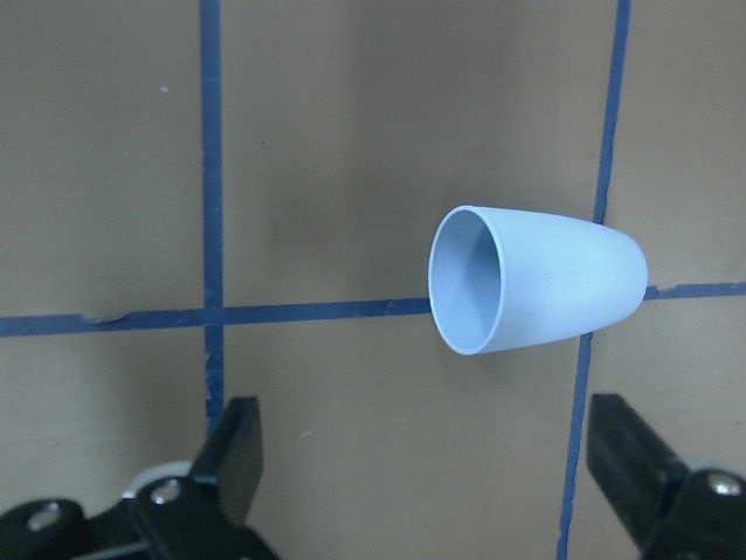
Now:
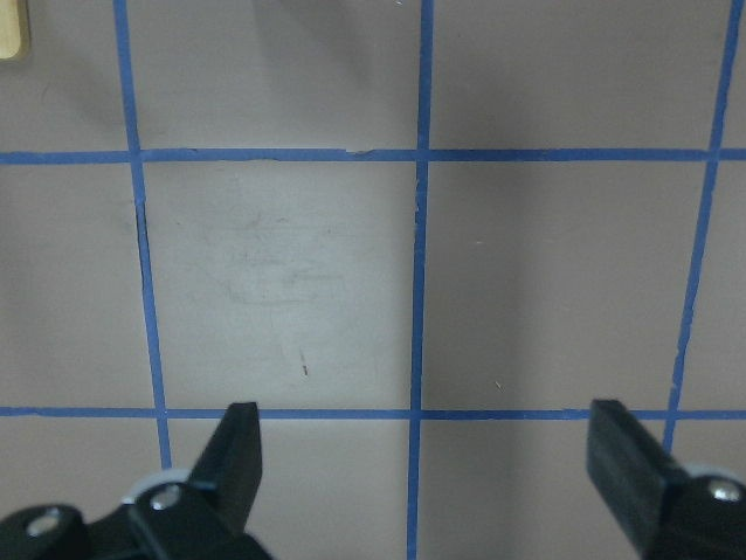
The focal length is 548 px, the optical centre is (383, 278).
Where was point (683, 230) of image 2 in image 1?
[562, 390]
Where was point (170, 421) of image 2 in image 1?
out of view
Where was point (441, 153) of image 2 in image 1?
[243, 312]
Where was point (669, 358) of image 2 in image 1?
[551, 543]
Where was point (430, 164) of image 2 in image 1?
[227, 329]
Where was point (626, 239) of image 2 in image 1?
[497, 407]
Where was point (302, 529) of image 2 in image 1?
out of view
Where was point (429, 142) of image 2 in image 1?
[224, 297]
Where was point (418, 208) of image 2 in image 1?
[210, 395]
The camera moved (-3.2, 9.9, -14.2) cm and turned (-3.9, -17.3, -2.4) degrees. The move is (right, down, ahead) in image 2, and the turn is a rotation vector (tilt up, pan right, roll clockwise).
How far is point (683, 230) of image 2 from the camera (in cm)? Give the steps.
Same point in image 1: (562, 390)
Lens distortion: small
Corrected for the turn = (562, 390) rotated by (3.9, 17.3, 2.4) degrees = (763, 379)
Parallax in y = 379 − 230 = 149 px
Pixels from centre = 379 − 278 = 101 px
Depth = (focal length × move down − pixels from centre × move ahead) ÷ parallax = (548 × 9.9 − 101 × (-14.2)) ÷ 149 = (5425.2 − (-1434.2)) ÷ 149 = 6859.4 ÷ 149 = 46.0 cm
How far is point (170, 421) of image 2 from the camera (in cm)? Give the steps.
Same point in image 1: out of view, so can't triangulate
Depth ≈ 51.3 cm
